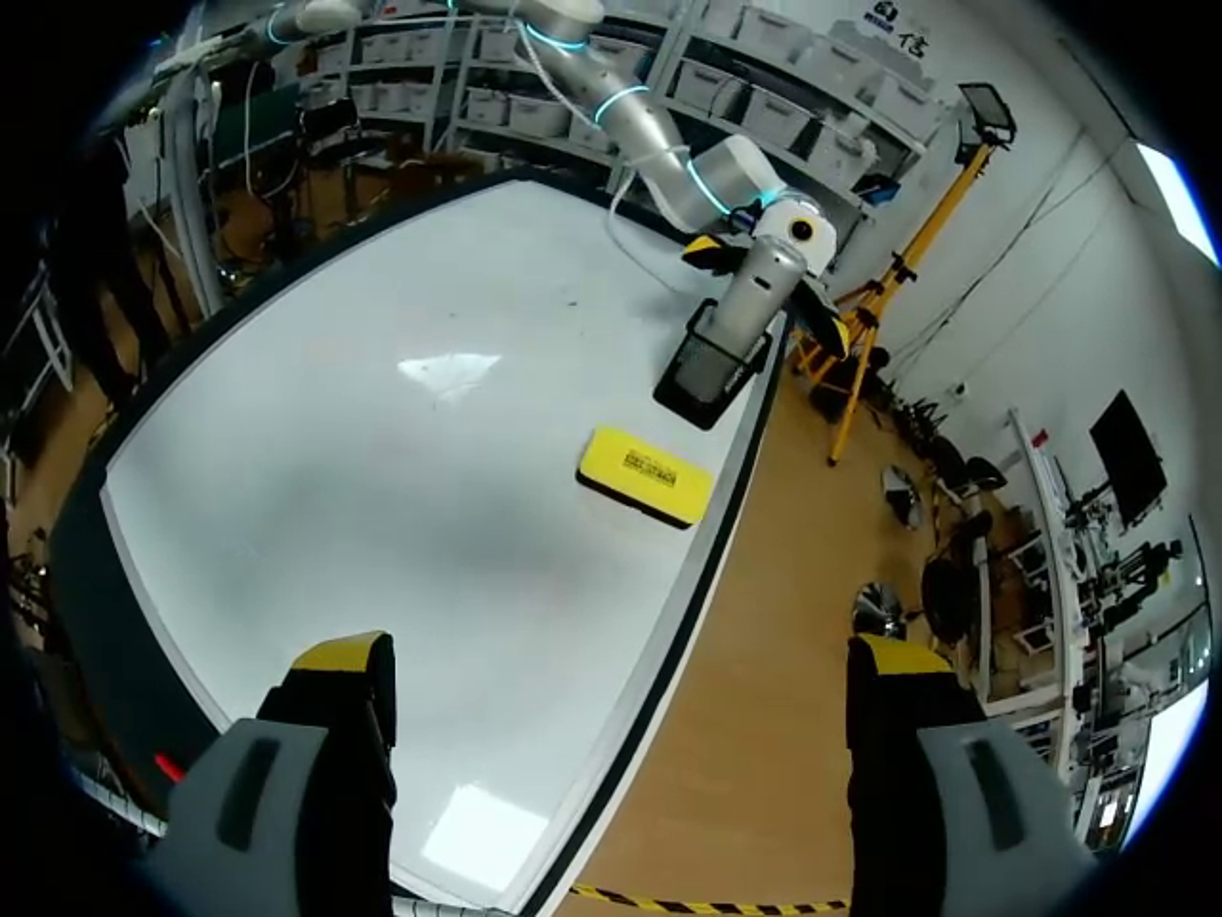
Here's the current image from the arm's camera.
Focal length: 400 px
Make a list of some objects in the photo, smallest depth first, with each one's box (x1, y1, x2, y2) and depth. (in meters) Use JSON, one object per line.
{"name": "white desk", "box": [103, 181, 768, 911], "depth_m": 0.303}
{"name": "yellow whiteboard eraser", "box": [577, 428, 714, 529], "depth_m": 0.327}
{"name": "white storage bin", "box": [569, 118, 611, 153], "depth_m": 1.514}
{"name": "yellow tripod", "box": [796, 132, 1002, 466], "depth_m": 1.617}

